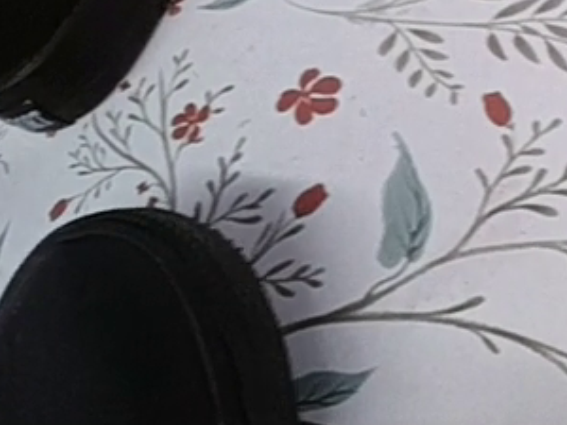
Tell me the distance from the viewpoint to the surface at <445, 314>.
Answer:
131 mm.
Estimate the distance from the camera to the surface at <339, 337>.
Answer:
138 mm.
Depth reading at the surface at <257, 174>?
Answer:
163 mm.
